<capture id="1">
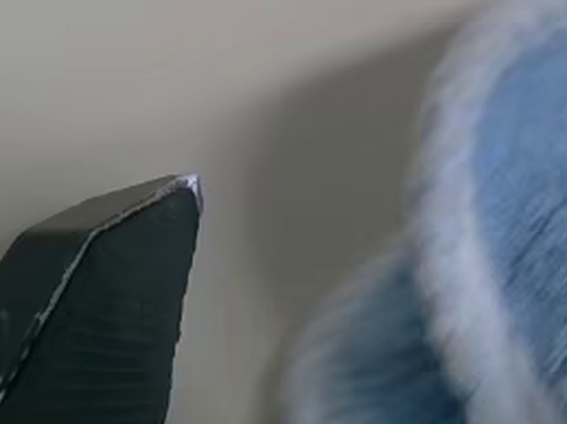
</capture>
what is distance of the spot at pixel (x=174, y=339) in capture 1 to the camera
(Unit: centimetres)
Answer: 9.4 centimetres
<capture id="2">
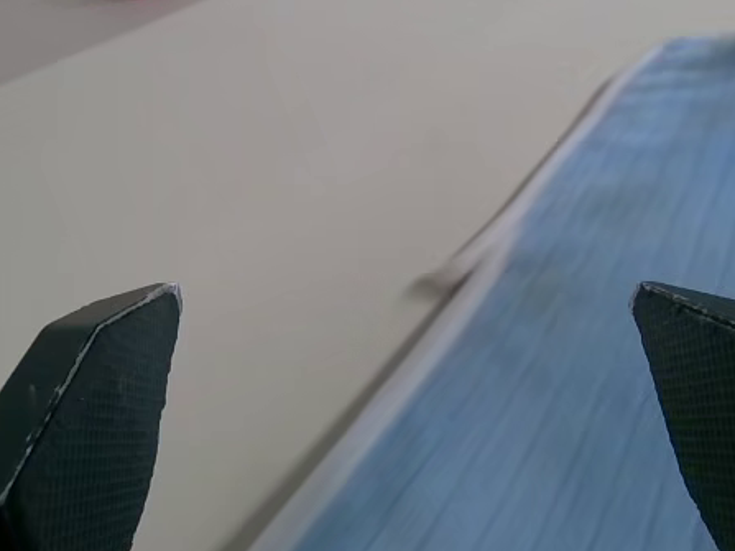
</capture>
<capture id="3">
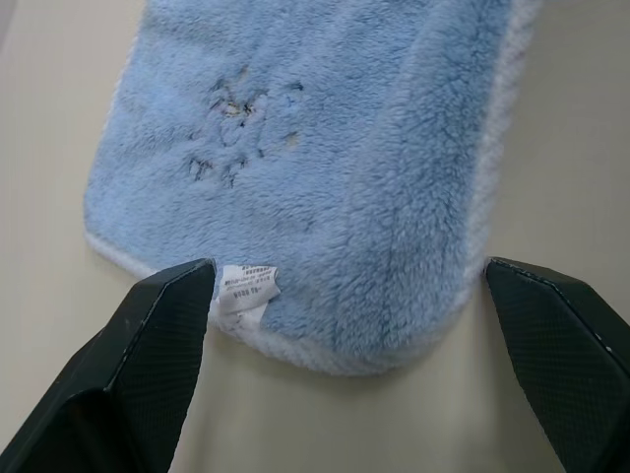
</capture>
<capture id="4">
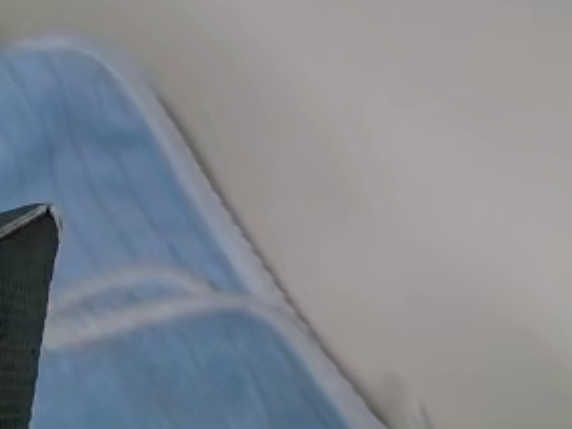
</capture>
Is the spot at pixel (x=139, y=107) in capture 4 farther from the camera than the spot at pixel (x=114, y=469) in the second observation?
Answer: Yes
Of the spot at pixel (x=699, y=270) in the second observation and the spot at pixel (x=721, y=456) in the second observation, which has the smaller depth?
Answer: The spot at pixel (x=721, y=456) in the second observation
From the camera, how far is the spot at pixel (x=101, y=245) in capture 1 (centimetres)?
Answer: 8.0 centimetres
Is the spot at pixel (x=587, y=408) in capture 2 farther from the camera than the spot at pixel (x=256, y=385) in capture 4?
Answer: No
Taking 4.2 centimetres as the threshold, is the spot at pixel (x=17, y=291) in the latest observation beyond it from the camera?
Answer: Yes
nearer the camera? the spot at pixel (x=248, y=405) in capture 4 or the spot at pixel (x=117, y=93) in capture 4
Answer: The spot at pixel (x=248, y=405) in capture 4
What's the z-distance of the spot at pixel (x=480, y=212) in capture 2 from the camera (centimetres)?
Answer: 27.6 centimetres
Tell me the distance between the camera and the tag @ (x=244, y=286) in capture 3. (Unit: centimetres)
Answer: 10.8 centimetres
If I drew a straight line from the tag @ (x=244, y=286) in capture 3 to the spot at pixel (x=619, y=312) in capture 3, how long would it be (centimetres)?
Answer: 9.0 centimetres
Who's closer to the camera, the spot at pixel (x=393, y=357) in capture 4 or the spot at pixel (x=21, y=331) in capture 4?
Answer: The spot at pixel (x=21, y=331) in capture 4
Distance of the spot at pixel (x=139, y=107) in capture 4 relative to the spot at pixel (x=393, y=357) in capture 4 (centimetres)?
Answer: 14.2 centimetres
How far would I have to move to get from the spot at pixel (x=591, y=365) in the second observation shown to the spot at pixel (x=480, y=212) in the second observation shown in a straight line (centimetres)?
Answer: 9.1 centimetres
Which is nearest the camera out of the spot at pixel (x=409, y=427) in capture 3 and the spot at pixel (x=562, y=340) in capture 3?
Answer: The spot at pixel (x=562, y=340) in capture 3
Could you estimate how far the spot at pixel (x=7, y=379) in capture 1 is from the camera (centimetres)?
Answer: 6.6 centimetres
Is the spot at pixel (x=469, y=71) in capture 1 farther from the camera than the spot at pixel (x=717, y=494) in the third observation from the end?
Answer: Yes
